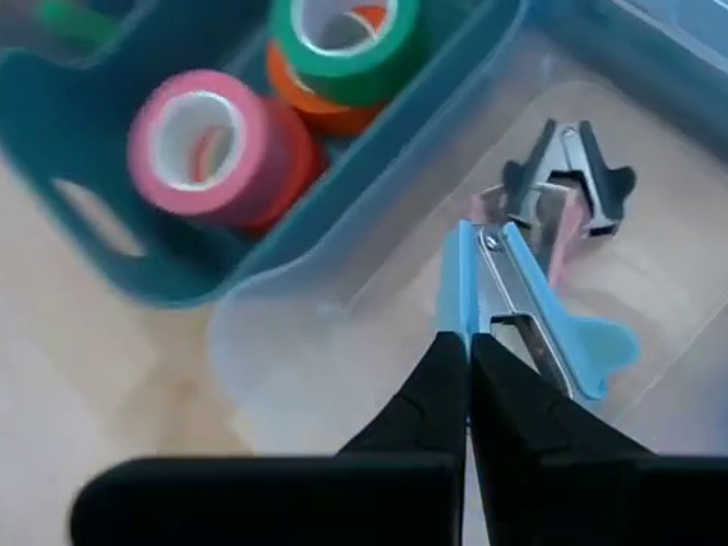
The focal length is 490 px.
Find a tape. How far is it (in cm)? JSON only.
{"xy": [357, 73], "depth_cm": 19.9}
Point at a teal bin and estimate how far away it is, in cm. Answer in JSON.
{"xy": [61, 106], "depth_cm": 21.3}
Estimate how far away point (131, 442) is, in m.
0.24
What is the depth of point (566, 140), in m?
0.21
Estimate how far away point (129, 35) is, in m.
0.22
